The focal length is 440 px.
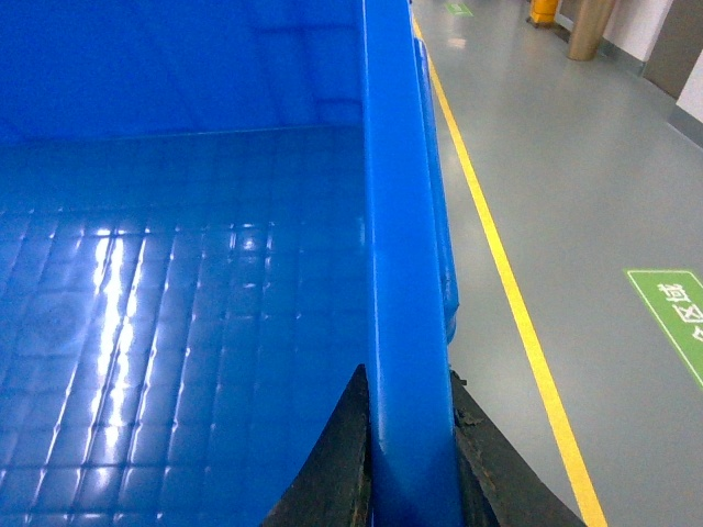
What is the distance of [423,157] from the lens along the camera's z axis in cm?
10.7

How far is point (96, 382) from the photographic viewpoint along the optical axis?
25.5cm

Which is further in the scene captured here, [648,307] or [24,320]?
[648,307]

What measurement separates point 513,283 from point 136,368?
1590 mm

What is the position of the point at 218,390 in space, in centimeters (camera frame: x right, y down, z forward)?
(-7.7, 6.5, 24.1)

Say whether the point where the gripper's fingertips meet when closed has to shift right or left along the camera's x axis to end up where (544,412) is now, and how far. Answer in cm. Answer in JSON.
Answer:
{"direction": "right", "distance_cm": 52.9}

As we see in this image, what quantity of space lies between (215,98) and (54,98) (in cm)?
11.7

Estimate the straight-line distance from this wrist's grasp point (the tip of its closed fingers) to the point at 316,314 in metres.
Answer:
0.165

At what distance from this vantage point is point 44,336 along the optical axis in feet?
0.901

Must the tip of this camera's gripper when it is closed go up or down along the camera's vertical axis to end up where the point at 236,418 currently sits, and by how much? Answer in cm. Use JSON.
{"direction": "down", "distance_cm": 5.6}

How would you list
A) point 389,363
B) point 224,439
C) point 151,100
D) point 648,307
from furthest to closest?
point 648,307 → point 151,100 → point 224,439 → point 389,363

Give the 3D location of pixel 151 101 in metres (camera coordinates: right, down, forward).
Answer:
(-0.142, -0.116, 0.300)

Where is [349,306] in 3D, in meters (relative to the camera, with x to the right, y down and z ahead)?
(-0.006, 0.021, 0.267)

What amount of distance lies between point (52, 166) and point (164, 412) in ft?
0.698

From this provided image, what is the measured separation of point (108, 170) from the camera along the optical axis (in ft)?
1.044

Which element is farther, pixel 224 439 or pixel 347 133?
pixel 347 133

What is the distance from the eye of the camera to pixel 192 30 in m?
0.255

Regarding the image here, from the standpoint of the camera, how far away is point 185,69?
11.08 inches

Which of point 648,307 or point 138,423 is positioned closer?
point 138,423

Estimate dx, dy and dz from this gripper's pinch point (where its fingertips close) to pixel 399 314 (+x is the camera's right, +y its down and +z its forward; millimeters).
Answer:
(-1, -14, -12)

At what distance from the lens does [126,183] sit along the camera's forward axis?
12.27 inches

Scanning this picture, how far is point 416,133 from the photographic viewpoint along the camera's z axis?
4.34 inches

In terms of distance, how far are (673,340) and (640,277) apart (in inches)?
12.26

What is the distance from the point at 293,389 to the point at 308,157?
15.5 cm

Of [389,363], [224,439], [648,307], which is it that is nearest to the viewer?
[389,363]

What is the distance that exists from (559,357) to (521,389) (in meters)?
0.196

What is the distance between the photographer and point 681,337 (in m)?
1.478
